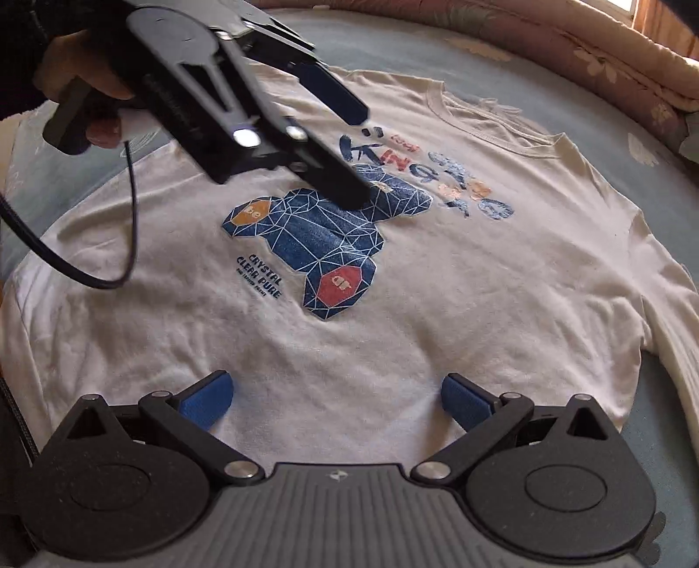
Of pixel (562,140) and pixel (103,271), the camera is closer to pixel (103,271).
Pixel (426,108) has a depth from the camera of 29 centimetres.
Ranking pixel (320,57) and pixel (430,32) by depth, the farther comes out as pixel (430,32).
